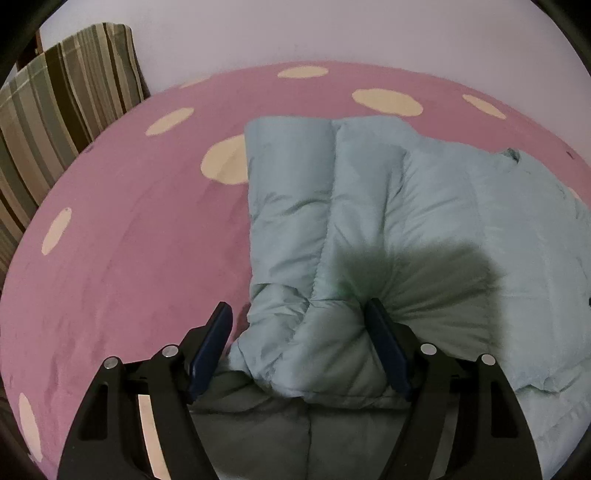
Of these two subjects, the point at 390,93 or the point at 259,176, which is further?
the point at 390,93

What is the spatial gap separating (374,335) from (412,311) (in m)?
0.029

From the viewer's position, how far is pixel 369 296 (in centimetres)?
10.8

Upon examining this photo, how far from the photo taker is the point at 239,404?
3.33 inches

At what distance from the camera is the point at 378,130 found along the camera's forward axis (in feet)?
0.534

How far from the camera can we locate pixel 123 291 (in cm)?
14.1

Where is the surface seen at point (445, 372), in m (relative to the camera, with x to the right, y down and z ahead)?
(0.050, 0.043, 0.054)

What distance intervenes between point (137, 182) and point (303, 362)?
0.928 ft

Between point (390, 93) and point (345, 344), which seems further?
point (390, 93)

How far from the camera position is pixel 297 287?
0.345ft

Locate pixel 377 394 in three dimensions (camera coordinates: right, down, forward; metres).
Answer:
(0.036, 0.069, 0.081)

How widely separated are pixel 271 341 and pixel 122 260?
16.6cm

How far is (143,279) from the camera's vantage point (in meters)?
0.146

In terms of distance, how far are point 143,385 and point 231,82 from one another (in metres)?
0.584

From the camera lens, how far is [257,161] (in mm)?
143

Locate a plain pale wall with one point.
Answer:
(332, 33)

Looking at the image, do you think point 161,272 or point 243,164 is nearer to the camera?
point 161,272

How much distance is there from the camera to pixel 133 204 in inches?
7.99

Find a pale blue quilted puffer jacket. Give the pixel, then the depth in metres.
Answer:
[369, 206], 0.121 metres
